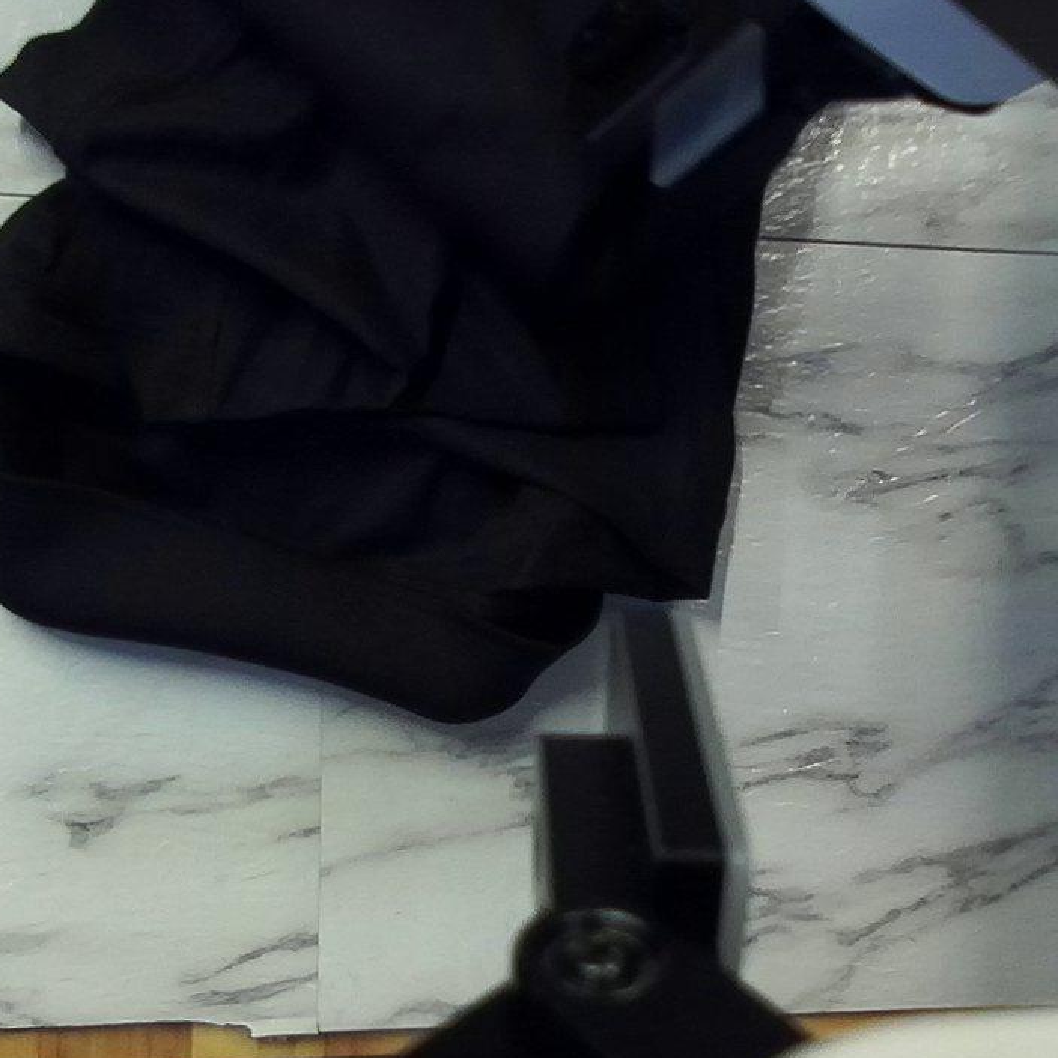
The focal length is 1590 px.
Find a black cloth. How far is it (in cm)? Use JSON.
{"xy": [349, 340], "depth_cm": 49.8}
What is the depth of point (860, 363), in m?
0.565
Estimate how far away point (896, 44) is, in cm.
36.3
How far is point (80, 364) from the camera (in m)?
0.473
